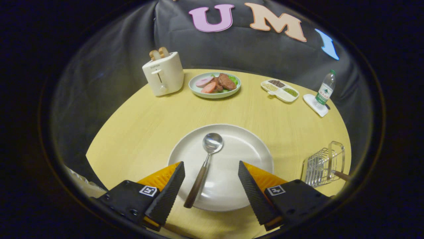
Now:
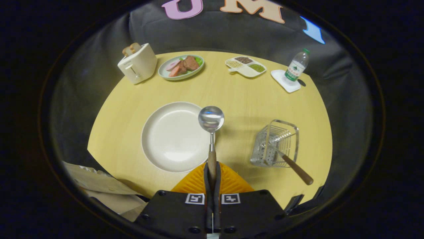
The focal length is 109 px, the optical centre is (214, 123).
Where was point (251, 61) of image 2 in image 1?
[283, 85]
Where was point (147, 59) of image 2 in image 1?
[176, 69]
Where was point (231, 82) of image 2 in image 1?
[271, 106]
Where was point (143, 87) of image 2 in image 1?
[169, 101]
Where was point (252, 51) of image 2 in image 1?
[280, 74]
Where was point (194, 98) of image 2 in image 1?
[236, 121]
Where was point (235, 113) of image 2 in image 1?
[283, 139]
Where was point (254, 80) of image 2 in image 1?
[292, 105]
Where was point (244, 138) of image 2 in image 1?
[294, 167]
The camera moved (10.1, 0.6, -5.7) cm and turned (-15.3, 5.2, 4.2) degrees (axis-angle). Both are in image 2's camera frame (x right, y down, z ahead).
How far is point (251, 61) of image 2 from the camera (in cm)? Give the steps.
Same point in image 1: (283, 85)
Lens distortion: too large to triangulate
Estimated depth: about 43.6 cm
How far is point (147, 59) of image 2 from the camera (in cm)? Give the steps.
Same point in image 1: (176, 69)
Lens distortion: too large to triangulate
Estimated depth: about 33.8 cm
